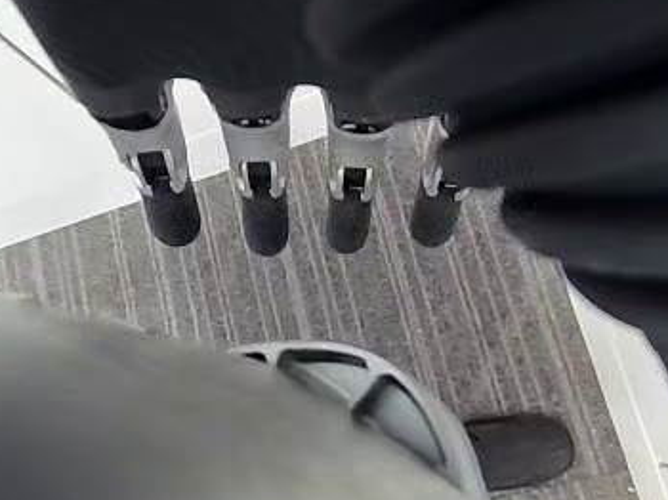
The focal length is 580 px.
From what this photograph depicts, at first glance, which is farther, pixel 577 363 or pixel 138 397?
pixel 577 363

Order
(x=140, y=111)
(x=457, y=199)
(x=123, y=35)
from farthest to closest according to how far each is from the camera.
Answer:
(x=457, y=199) > (x=140, y=111) > (x=123, y=35)

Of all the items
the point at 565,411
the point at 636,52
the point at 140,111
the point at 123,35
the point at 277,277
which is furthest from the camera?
the point at 277,277

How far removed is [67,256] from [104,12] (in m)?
0.658

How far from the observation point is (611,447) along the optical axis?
47.6cm

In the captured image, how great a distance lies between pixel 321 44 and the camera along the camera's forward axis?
0.072 meters

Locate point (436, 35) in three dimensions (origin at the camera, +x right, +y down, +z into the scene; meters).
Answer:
(0.011, -0.023, 0.062)

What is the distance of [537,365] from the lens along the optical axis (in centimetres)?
50.2

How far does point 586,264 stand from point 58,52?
78 millimetres

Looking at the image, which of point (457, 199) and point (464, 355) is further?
point (464, 355)

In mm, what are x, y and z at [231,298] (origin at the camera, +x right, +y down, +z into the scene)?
(-104, 51, 604)

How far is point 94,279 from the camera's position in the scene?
2.154ft

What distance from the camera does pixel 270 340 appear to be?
58.2 centimetres

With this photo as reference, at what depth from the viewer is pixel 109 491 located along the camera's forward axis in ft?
0.277

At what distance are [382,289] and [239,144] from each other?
429 millimetres

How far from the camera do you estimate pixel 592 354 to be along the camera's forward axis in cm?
48.8

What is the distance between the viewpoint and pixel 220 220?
630 millimetres

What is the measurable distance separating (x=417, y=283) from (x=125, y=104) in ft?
1.521

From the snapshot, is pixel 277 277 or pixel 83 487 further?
pixel 277 277

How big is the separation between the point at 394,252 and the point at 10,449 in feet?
1.624

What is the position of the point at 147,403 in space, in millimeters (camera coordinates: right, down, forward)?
(-31, 26, 99)

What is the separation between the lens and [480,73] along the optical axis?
0.208ft

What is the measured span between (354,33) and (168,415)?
7.0cm
